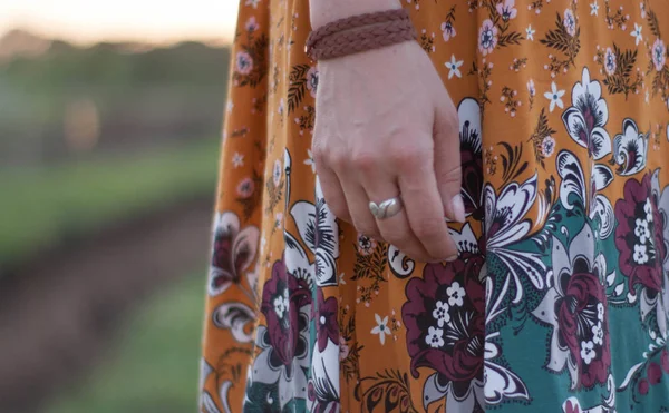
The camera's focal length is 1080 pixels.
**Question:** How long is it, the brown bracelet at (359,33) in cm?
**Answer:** 6.5

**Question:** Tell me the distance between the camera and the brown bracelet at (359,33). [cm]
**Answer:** 64.1

